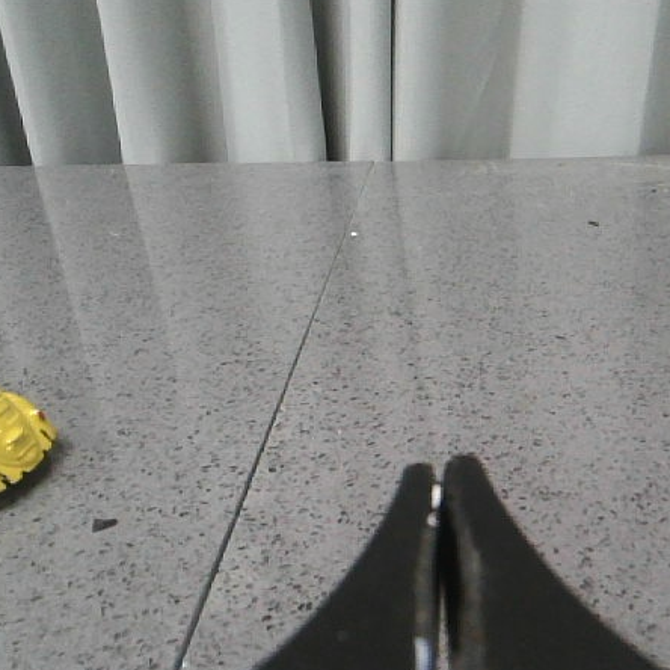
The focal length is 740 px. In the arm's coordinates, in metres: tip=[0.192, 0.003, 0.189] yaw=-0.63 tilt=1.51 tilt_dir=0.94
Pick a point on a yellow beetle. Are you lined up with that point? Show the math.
Yellow beetle: pixel (6, 436)
Going straight down, the gripper lands: below the picture
Error right in the picture ≈ -0.154 m
Error up in the picture ≈ 0.121 m
Picture right, in the arm's axes = (cos(yaw), sin(yaw)) = (cos(-0.63), sin(-0.63)) = (0.808, -0.589)
Picture up, in the arm's axes = (-sin(yaw), cos(yaw)) = (0.589, 0.808)
Move = error right · picture right + error up · picture up = -0.154 · (0.808, -0.589) + 0.121 · (0.589, 0.808) = (-0.053, 0.188) m
Target = tip + move = (0.192, 0.003) + (-0.053, 0.188) = (0.139, 0.191) m
Length of the move = √((-0.053)² + 0.188²) = 0.195 m
Lined up (within 0.02 m)? 0.195 ≥ 0.02, so no
